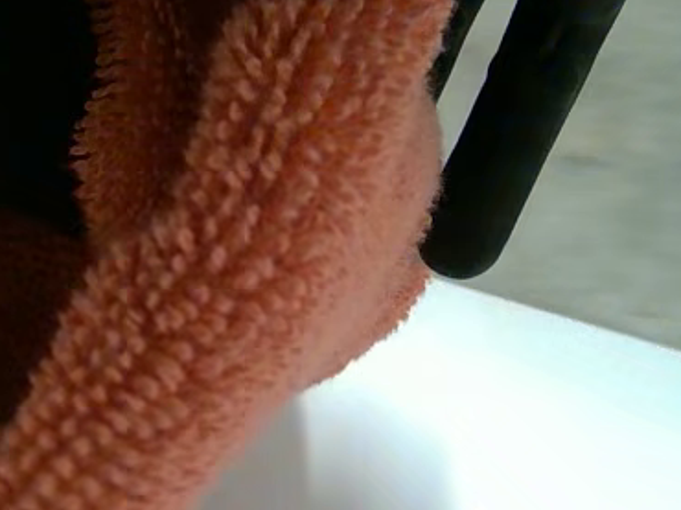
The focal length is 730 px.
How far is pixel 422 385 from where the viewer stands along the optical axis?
1.049ft

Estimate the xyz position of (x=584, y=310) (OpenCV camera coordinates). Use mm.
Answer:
(172, 40, 548)

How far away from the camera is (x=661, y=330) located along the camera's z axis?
1.795 feet

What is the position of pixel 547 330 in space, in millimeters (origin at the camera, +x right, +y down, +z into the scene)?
(132, 49, 493)

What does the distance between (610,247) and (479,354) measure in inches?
7.71

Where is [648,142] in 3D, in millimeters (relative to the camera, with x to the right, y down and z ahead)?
(205, -76, 519)

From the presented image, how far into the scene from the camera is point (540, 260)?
54.2 centimetres

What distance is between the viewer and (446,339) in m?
0.394

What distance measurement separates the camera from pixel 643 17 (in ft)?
1.643

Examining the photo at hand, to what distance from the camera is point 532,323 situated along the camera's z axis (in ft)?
1.636

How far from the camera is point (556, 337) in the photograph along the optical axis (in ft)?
1.565

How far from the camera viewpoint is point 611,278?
0.541 m

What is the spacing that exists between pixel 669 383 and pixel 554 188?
152 mm

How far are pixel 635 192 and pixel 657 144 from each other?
0.113 feet

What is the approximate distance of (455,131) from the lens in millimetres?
527
